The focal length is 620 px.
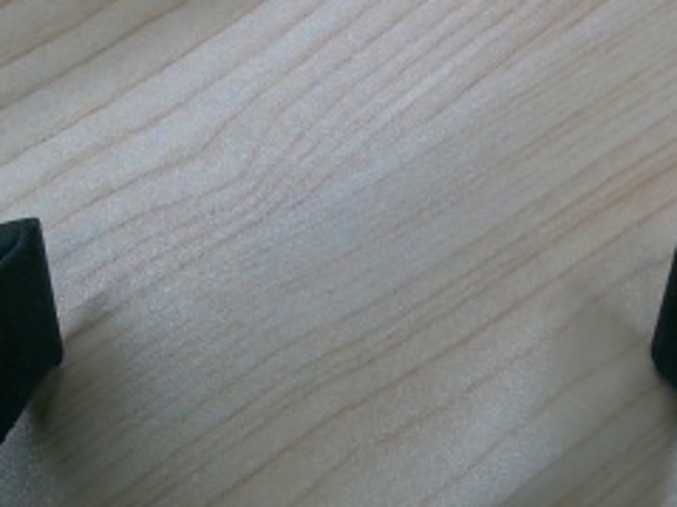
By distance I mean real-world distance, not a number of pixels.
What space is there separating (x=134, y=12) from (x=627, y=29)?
9.9 centimetres

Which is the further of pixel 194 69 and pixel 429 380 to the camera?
pixel 194 69

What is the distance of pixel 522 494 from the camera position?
90 millimetres

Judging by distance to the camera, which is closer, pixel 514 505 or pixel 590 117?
pixel 514 505

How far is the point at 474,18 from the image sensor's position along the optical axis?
0.124m

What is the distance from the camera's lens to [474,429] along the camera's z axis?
0.306 ft

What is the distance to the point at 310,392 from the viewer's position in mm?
94

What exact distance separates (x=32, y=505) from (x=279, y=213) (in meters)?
0.058

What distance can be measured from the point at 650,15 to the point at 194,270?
0.104 m

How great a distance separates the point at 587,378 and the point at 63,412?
8.1 centimetres

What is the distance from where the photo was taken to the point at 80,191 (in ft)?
0.346

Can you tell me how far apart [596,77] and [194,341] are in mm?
90

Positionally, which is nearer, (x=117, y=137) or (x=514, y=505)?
(x=514, y=505)

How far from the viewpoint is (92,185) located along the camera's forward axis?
0.348ft

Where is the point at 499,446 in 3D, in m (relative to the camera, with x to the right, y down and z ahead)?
(0.024, 0.029, 0.093)

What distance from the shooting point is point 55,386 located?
9.3 cm

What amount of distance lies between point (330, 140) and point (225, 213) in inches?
0.93

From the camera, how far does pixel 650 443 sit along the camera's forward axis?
9.4cm

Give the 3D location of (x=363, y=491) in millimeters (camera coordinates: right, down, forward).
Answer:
(4, 35, 89)

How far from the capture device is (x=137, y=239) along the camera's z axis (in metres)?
0.103

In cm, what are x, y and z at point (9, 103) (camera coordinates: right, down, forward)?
(-6.1, -2.8, 11.1)
